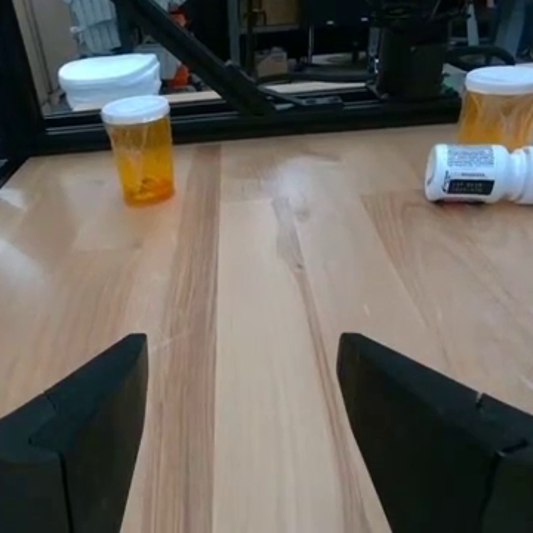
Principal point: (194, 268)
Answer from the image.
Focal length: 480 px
1. Give the 3D coordinates of the white bottle relative to the camera origin, in centimetres, with the axis convention x right, y down, z forward.
(16.7, -5.4, 27.7)
